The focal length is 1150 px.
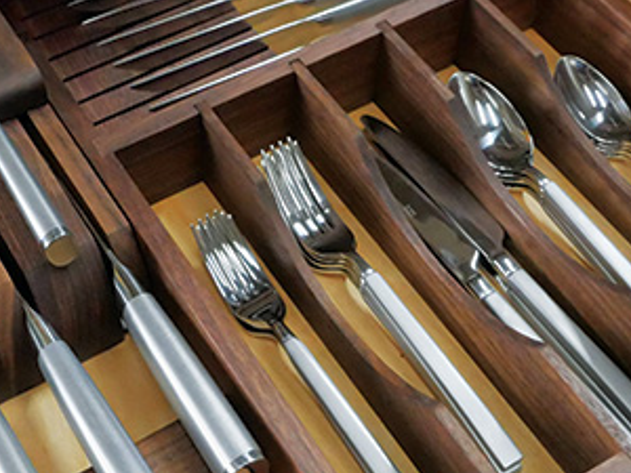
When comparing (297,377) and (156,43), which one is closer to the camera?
(297,377)

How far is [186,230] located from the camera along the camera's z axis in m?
0.78

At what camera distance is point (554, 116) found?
30.5 inches

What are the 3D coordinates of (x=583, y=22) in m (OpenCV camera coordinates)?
(0.19, -0.15, 0.83)

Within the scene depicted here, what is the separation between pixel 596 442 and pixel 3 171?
0.38 meters

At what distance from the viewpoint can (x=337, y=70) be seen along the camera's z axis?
80 centimetres

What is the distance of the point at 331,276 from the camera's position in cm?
75

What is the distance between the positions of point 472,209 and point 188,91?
0.22 metres

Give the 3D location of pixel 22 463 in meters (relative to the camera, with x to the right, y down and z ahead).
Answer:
(-0.16, 0.12, 0.60)

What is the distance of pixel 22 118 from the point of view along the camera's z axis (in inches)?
29.8

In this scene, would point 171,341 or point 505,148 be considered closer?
point 171,341

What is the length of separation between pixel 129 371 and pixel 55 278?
8 cm

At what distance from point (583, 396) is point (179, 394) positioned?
0.72ft

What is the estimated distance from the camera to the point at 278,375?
27.6 inches

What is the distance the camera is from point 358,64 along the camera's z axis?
81 centimetres

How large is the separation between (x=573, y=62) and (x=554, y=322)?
8.7 inches

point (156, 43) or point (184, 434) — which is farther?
point (156, 43)

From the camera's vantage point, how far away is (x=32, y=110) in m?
0.75

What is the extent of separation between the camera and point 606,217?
76cm

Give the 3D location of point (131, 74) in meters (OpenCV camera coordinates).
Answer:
(-0.13, -0.11, 0.81)
